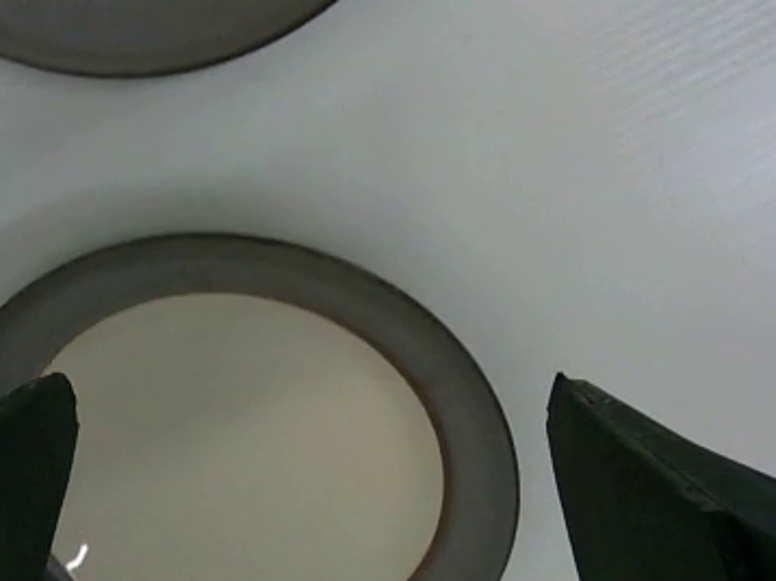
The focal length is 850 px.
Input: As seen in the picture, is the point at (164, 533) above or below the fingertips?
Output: Below.
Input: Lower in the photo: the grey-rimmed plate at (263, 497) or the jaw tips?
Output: The grey-rimmed plate at (263, 497).
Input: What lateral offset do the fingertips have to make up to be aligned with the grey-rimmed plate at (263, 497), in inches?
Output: 1.1 inches left.
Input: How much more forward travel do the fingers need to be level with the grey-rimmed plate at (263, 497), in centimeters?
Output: 8.0 centimeters.
